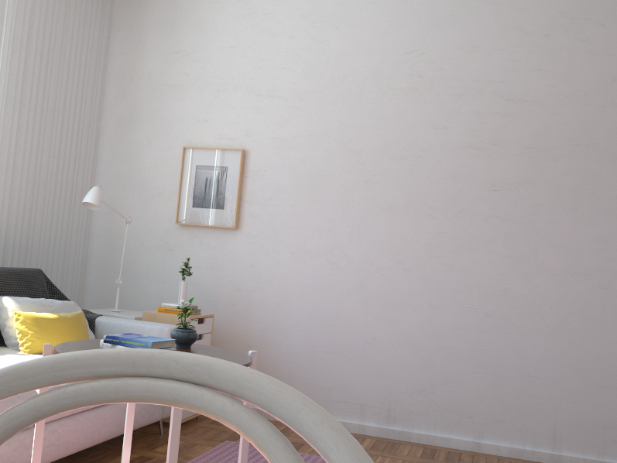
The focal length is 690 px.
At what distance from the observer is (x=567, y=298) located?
3932 millimetres

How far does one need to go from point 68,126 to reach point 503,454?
3.33 meters

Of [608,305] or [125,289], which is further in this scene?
[125,289]

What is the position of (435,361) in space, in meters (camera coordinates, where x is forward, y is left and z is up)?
(4.11, -0.76, -0.78)

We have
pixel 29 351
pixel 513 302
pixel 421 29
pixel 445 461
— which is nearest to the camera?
pixel 29 351

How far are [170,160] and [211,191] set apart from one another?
1.32 feet

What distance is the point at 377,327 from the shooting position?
422 cm

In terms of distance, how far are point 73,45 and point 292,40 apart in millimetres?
1397

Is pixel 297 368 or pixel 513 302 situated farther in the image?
pixel 297 368

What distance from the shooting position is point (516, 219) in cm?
404

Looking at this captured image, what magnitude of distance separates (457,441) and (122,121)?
10.1 feet

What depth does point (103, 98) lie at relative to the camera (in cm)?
488

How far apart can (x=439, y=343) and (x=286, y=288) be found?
1.02 meters

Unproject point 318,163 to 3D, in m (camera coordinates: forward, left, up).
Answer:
(4.41, -0.06, 0.43)

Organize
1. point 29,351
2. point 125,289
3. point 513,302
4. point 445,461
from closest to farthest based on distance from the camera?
1. point 29,351
2. point 445,461
3. point 513,302
4. point 125,289

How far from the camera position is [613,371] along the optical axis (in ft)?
12.6

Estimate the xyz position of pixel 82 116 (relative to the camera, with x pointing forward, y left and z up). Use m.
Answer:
(4.53, 1.49, 0.76)

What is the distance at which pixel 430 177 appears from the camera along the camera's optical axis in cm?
420

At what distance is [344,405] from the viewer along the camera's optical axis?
13.9ft

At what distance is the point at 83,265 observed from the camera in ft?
15.7

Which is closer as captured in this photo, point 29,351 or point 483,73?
point 29,351

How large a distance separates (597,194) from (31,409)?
155 inches

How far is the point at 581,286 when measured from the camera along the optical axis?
3.91m
